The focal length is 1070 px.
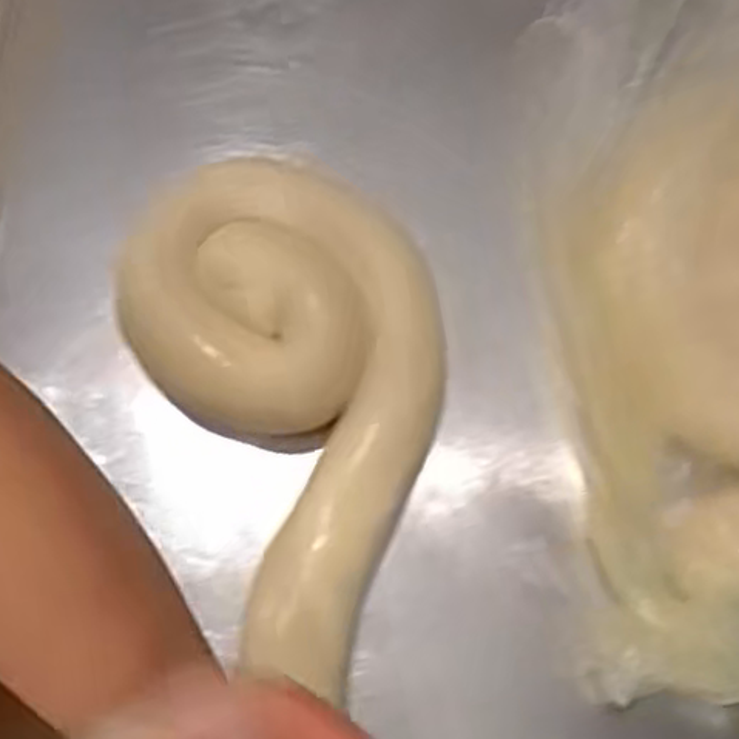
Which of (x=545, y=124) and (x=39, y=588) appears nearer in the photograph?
(x=39, y=588)

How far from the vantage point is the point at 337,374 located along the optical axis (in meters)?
0.58

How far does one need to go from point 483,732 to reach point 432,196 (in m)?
0.31

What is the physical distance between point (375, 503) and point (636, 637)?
152mm

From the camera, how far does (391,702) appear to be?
59.0 centimetres

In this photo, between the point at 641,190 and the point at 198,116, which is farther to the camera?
the point at 198,116

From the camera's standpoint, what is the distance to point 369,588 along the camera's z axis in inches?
23.40

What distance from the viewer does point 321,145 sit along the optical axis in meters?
0.66

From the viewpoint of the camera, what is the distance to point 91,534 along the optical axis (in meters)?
0.41

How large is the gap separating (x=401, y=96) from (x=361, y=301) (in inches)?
6.19

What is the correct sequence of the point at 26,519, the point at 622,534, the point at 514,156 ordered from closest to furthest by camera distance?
the point at 26,519 → the point at 622,534 → the point at 514,156

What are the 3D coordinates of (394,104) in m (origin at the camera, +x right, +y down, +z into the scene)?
(0.014, -0.163, 0.667)

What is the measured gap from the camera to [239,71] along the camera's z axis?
673 mm

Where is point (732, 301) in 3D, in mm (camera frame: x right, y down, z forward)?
(183, -34, 558)

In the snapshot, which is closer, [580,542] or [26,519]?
[26,519]

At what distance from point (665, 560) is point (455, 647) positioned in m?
0.12

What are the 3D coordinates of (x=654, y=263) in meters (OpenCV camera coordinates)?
(0.151, -0.056, 0.584)

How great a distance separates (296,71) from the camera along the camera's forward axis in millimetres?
675

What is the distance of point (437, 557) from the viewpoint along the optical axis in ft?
1.95

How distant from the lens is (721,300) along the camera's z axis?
1.842 ft

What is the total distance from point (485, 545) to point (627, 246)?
18.0 cm

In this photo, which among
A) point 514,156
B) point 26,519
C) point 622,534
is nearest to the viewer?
point 26,519

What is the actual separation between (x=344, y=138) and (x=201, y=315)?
0.520ft
